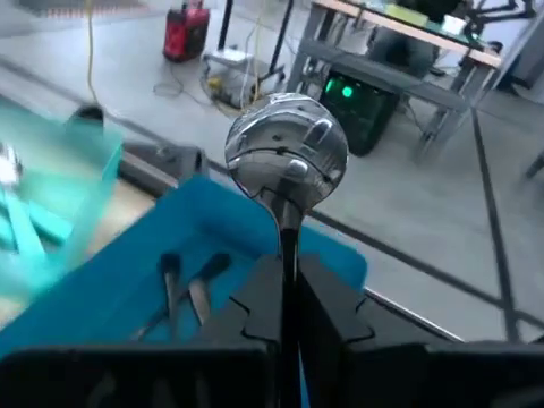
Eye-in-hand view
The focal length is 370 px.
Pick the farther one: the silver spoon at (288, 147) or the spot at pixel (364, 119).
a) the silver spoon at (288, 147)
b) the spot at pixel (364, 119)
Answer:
b)
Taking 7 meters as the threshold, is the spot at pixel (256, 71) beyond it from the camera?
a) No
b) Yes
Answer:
a)
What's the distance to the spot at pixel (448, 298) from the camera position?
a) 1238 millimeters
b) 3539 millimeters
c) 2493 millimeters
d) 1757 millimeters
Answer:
d)
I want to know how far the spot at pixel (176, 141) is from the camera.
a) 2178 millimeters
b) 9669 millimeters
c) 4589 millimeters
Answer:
a)
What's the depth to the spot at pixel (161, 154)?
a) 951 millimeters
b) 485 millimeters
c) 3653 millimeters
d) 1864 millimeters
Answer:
a)
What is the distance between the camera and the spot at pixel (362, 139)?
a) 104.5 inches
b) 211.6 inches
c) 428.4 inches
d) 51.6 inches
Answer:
a)
